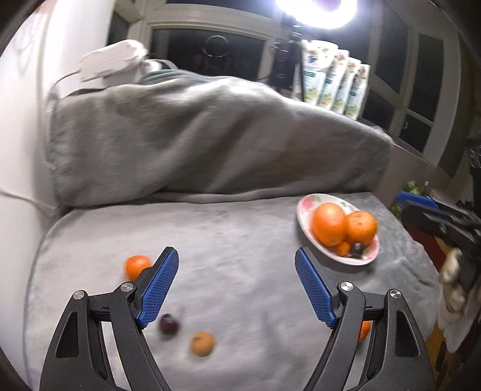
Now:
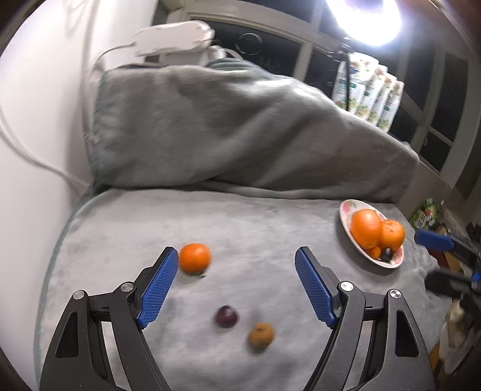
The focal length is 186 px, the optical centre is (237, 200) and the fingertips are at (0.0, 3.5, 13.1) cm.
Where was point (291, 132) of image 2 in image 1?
[232, 133]
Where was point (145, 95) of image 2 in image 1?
[89, 120]
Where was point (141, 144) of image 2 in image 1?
[92, 166]
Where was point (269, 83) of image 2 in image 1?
[203, 87]
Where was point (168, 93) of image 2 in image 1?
[108, 115]
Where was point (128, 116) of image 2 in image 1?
[77, 142]
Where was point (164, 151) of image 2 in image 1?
[112, 170]
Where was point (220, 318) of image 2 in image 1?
[162, 326]
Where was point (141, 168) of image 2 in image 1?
[95, 188]
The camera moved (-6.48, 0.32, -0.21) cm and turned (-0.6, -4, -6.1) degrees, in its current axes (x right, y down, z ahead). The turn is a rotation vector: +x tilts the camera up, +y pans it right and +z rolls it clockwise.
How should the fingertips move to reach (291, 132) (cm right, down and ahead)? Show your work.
Match in image 1: (232, 133)
Lens distortion: too large to triangulate
Estimated depth ≈ 27.9 cm
Right of the camera ≈ 8.9 cm
Down from the camera ≈ -11.1 cm
From the fingertips = (right, down, depth) − fingertips = (8.9, -11.1, 27.9) − (0.0, 3.5, 13.1) = (8.9, -14.6, 14.8) cm
Between the fingers? no
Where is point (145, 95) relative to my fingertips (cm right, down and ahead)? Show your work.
Match in image 1: (89, 120)
Lens distortion: too large to triangulate
Estimated depth ≈ 20.8 cm
Right of the camera ≈ -12.9 cm
Down from the camera ≈ -14.8 cm
From the fingertips = (right, down, depth) − fingertips = (-12.9, -14.8, 20.8) − (0.0, 3.5, 13.1) = (-12.9, -18.3, 7.7) cm
Between the fingers? no
